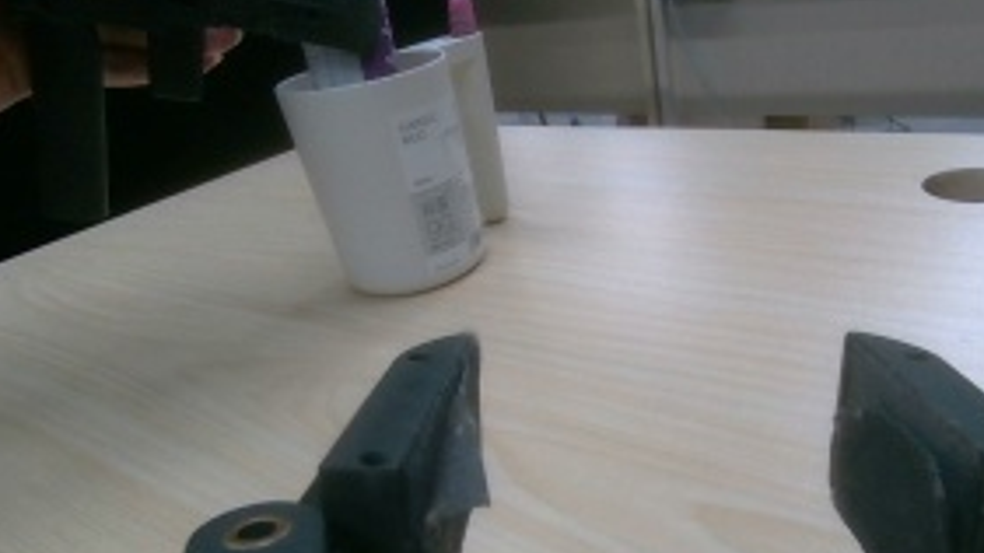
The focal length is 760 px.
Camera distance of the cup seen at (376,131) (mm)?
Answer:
Maybe 313 mm.
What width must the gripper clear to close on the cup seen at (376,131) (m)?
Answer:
0.068 m
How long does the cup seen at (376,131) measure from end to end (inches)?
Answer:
Estimated 3.7 in.
